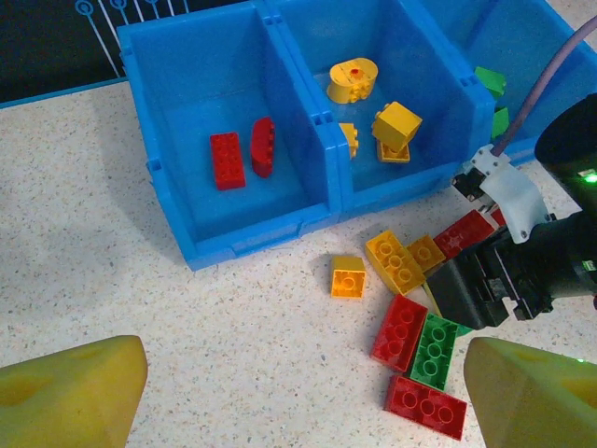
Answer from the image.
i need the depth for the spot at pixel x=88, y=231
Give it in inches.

15.1 inches

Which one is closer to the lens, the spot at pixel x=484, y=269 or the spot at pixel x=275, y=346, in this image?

the spot at pixel x=484, y=269

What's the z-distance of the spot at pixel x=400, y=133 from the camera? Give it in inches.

15.2 inches

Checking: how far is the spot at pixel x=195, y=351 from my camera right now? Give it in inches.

13.4 inches

